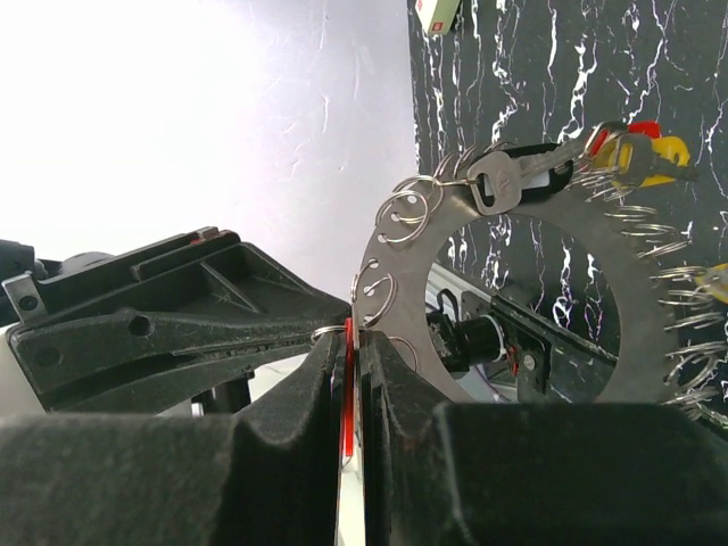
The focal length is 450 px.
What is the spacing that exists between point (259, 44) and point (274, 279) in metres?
0.624

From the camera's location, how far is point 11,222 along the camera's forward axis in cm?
68.5

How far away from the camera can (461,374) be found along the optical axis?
0.566 metres

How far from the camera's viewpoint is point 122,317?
167mm

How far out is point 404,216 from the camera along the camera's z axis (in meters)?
0.171

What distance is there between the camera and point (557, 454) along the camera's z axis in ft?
0.104

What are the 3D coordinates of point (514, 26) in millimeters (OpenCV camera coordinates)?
(159, -265, 469)

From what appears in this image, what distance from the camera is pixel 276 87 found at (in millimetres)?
720

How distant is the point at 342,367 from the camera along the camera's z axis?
117 millimetres

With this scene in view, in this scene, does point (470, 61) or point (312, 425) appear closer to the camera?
point (312, 425)

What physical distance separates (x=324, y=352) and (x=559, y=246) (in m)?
0.413

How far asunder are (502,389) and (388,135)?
46.3 cm

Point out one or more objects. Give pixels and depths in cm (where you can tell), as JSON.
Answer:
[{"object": "keyring", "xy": [620, 284]}, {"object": "silver key", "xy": [501, 176], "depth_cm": 17.6}]

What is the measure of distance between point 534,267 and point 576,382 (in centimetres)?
13.4

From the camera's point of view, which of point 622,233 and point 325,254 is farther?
point 325,254

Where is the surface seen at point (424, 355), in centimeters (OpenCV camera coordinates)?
(2.3, 3.0, 17.4)

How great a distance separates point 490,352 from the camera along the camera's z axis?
0.581m

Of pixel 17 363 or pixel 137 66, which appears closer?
pixel 17 363
